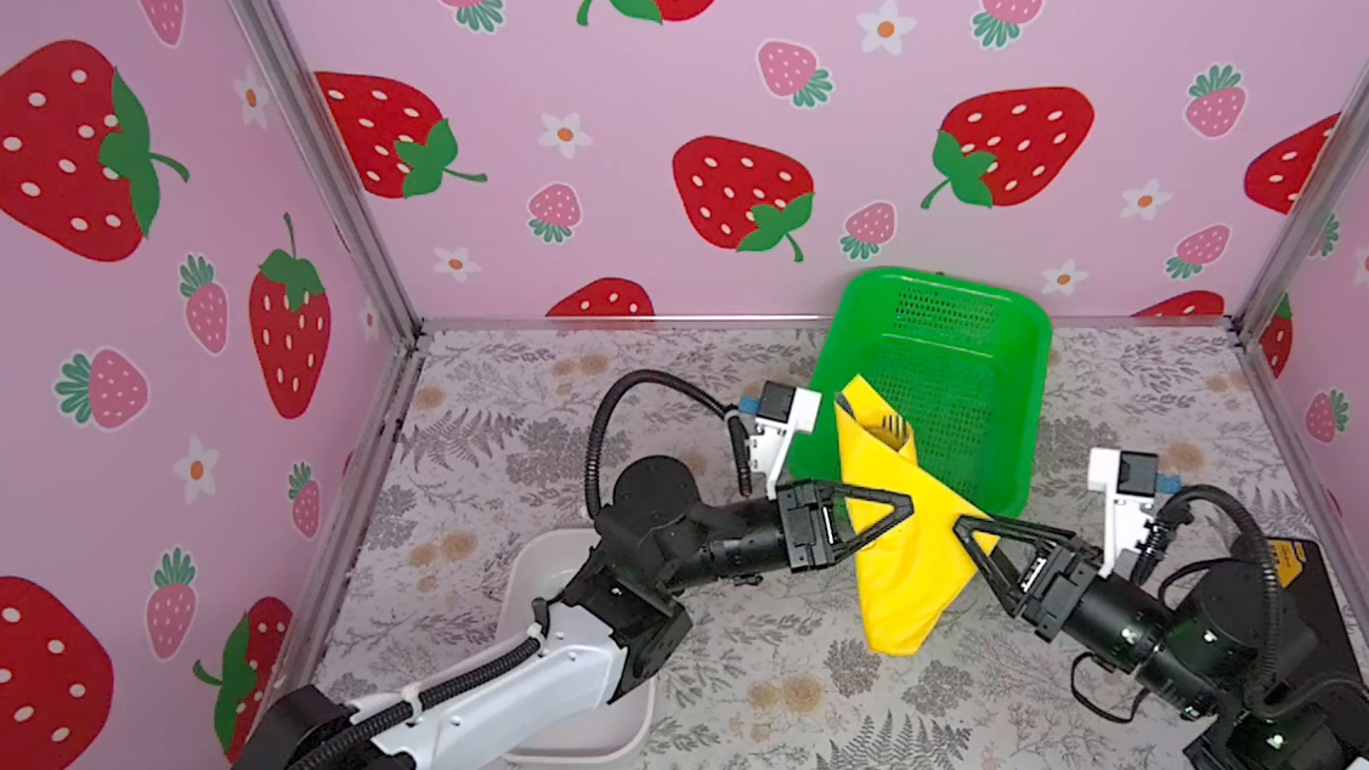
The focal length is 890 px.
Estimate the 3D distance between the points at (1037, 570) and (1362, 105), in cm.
76.1
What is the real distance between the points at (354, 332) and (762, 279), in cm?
54.9
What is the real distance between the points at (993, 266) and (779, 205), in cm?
30.9
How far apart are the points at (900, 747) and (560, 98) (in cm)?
80.6
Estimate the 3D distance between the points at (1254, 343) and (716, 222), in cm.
78.8
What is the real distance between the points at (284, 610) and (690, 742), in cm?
49.4
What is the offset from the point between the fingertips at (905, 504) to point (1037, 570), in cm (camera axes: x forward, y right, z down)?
-6.2, 8.5, 4.0
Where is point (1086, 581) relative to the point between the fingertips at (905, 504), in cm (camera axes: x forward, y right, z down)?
-8.9, 11.0, 4.2
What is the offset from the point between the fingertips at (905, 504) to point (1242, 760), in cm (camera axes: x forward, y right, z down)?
-13.2, 19.2, 14.6
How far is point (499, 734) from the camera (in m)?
0.53
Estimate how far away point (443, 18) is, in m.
0.95
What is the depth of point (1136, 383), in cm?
118.1
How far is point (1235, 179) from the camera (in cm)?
111.4
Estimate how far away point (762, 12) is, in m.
0.95
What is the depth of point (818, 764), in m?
0.86
